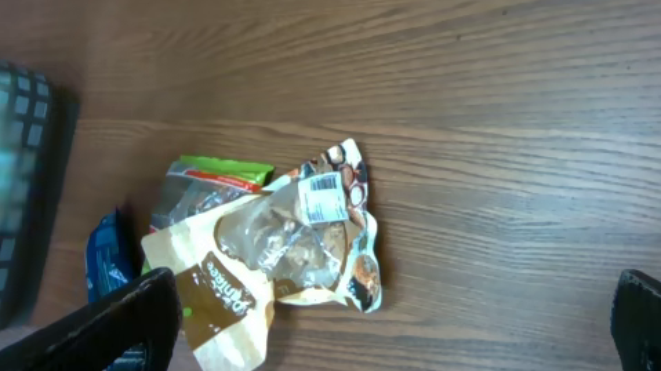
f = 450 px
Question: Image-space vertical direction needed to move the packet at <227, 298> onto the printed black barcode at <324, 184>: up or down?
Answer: up

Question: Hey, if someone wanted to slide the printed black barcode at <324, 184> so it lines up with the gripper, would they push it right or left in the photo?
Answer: right

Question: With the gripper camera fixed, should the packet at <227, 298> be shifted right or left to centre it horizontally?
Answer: right

